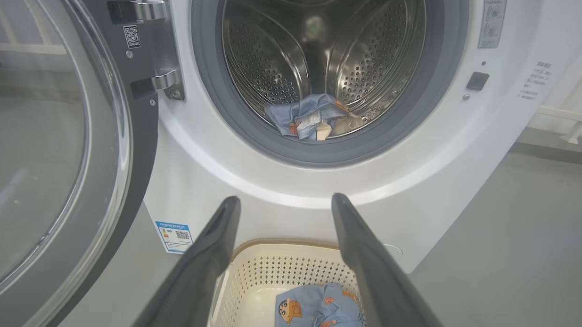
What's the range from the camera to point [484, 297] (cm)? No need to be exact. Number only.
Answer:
51
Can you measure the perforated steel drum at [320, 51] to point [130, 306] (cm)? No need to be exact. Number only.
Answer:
69
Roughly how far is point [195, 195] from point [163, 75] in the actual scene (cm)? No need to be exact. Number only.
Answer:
21
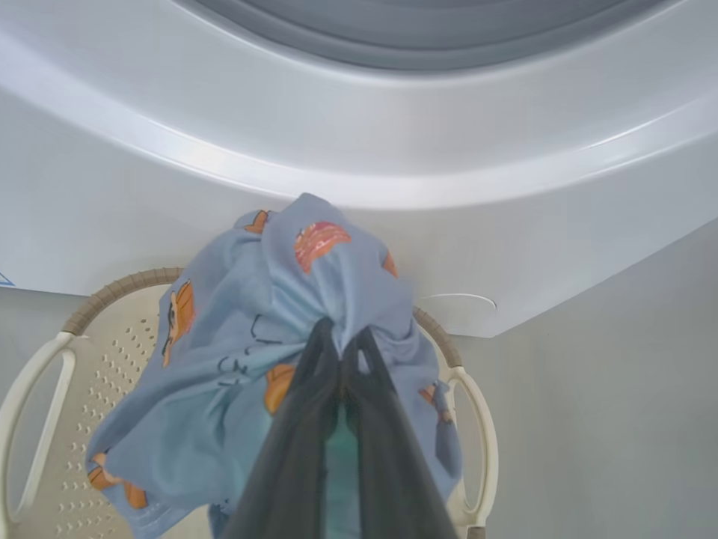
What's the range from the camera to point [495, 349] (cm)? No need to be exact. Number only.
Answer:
49
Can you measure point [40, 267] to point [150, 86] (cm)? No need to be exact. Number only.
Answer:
19
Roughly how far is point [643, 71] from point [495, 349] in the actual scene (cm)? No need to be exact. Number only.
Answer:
38
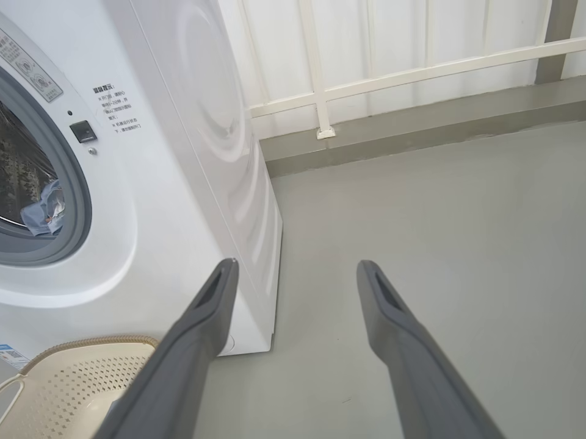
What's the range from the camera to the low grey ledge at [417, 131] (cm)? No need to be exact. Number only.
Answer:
103
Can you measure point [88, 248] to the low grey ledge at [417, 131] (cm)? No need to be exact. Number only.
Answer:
101
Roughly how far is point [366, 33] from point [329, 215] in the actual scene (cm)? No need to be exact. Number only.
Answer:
64
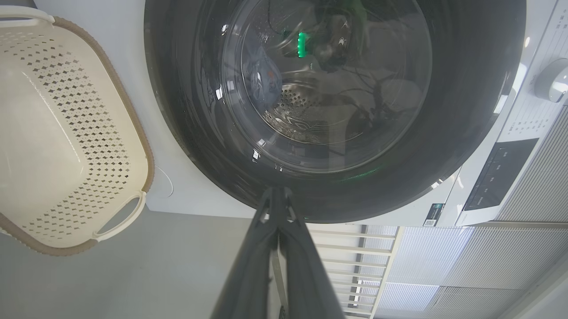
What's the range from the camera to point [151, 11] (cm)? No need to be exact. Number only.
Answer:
26
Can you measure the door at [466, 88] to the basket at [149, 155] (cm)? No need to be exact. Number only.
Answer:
51
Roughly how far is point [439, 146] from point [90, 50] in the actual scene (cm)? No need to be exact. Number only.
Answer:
52
